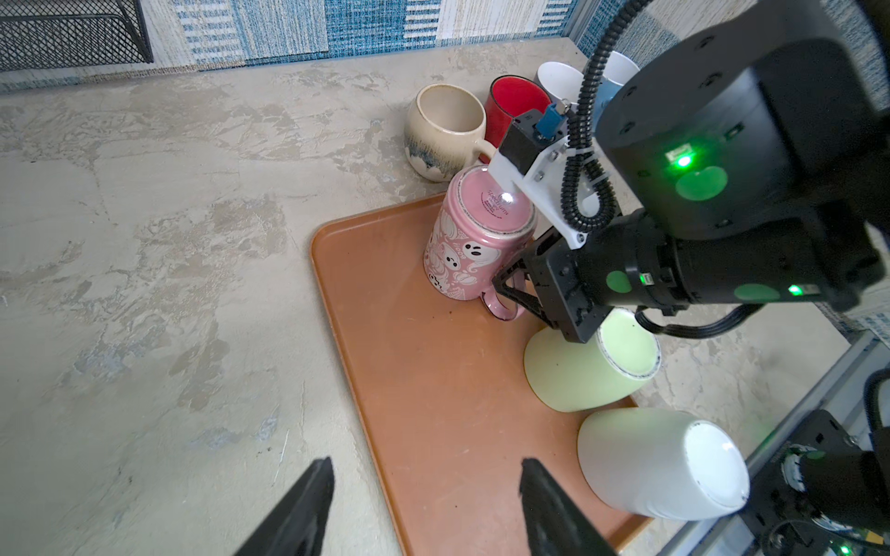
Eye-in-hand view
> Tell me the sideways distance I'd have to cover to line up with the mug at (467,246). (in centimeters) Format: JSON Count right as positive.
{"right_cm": 3.8}
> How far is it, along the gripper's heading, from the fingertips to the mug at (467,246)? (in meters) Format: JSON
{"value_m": 0.191}
